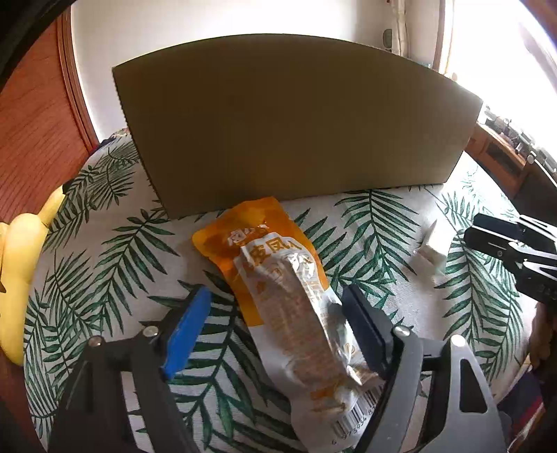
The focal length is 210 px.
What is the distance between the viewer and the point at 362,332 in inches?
3.17

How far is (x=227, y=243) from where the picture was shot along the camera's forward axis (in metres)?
0.129

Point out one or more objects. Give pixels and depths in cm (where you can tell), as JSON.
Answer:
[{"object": "cardboard box", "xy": [296, 132], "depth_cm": 12.0}, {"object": "leaf-print bed cover", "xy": [104, 244], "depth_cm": 13.9}, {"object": "orange snack pouch", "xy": [279, 296], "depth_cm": 10.3}, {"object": "yellow soft toy", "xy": [17, 279]}]

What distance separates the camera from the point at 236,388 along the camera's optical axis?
87 mm

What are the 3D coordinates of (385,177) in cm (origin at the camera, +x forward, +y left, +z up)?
(17.1, -9.7, 4.8)

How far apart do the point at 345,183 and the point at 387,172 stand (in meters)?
0.043

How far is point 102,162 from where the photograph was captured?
0.746ft

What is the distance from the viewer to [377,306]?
0.117 meters

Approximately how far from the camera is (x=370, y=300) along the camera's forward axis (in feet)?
0.391

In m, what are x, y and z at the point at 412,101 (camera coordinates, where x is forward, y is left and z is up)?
(0.108, -0.096, 0.092)

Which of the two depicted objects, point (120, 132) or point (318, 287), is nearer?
point (318, 287)

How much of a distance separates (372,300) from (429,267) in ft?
0.199

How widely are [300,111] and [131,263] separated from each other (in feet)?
0.502

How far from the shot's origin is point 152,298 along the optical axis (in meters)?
0.116

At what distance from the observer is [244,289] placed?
0.114 m

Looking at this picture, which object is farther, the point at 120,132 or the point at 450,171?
the point at 120,132

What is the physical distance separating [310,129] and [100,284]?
18.5 centimetres

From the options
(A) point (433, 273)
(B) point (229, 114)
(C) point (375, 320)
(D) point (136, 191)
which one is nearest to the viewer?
(C) point (375, 320)
